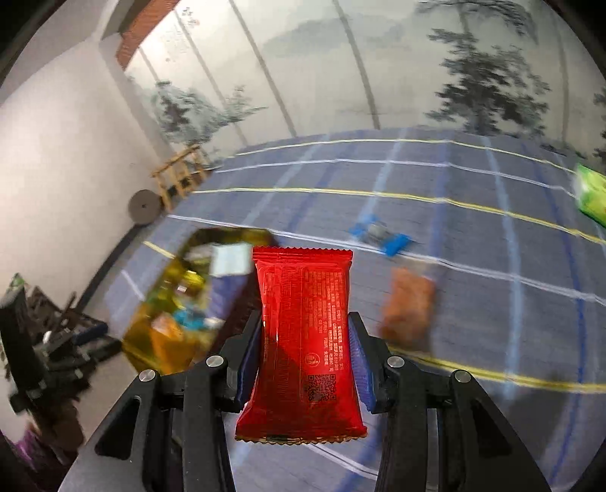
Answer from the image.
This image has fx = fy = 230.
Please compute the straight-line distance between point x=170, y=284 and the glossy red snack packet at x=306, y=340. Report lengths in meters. 0.314
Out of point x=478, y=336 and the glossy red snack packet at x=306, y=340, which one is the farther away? point x=478, y=336
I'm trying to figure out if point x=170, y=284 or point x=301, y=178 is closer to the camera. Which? point x=170, y=284
